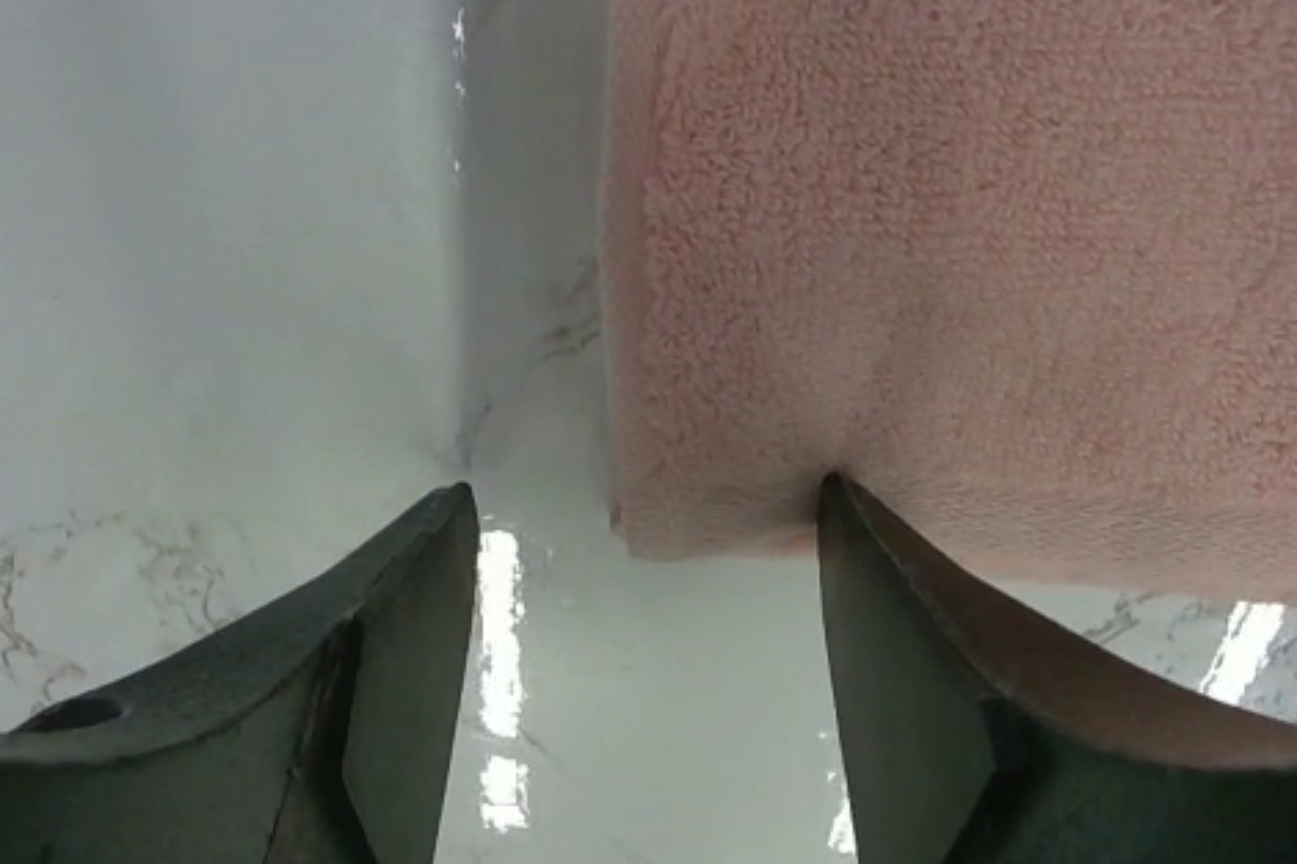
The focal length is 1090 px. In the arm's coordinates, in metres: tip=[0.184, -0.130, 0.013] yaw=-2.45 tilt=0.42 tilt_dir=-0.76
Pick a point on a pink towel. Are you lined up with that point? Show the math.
Pink towel: pixel (1063, 175)
Spot straight below the gripper: (644, 487)
Offset right in the image ≈ 0.051 m
Offset up in the image ≈ 0.047 m
Image right, in the arm's axes = (cos(yaw), sin(yaw)) = (cos(-2.45), sin(-2.45)) = (-0.770, -0.638)
Image up, in the arm's axes = (-sin(yaw), cos(yaw)) = (0.638, -0.770)
Move = offset right × image right + offset up × image up = 0.051 × (-0.770, -0.638) + 0.047 × (0.638, -0.770) = (-0.009, -0.069) m
New position = tip + move = (0.184, -0.130) + (-0.009, -0.069) = (0.175, -0.199) m
Length of the move = √((-0.009)² + (-0.069)²) = 0.070 m
Lined up (within 0.02 m)? 0.070 ≥ 0.02, so no
